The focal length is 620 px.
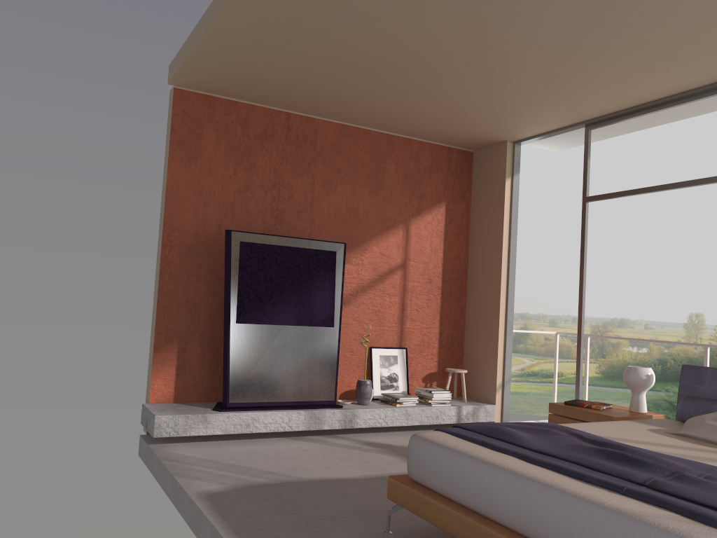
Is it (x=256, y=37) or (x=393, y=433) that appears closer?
(x=256, y=37)

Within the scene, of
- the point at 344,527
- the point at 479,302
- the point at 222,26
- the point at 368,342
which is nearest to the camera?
the point at 344,527

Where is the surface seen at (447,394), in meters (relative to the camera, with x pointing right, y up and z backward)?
(0.93, -1.30, -6.44)

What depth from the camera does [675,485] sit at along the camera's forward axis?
2457 mm

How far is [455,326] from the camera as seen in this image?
23.5ft

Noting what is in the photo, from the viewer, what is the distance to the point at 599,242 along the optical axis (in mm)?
22718

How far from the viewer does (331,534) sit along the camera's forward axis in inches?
133

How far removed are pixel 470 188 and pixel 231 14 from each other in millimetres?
3875

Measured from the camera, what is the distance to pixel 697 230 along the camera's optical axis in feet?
72.6

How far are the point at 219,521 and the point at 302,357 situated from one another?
237cm

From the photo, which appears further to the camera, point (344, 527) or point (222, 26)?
point (222, 26)

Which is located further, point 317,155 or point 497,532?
point 317,155

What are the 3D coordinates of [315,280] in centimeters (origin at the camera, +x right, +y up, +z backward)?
(-41, -11, -587)

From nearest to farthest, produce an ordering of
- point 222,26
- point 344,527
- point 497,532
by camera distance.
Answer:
point 497,532 < point 344,527 < point 222,26

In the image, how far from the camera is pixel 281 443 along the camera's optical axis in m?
5.45

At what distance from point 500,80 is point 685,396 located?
279cm

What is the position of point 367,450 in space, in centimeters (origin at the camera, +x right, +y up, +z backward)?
(8, -158, -540)

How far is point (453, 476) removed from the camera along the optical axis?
302cm

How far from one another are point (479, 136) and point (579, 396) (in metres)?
2.89

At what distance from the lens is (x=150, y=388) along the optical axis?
18.1ft

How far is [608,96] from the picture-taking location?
5.32 meters

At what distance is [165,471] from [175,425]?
604mm

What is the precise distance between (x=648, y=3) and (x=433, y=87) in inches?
77.2
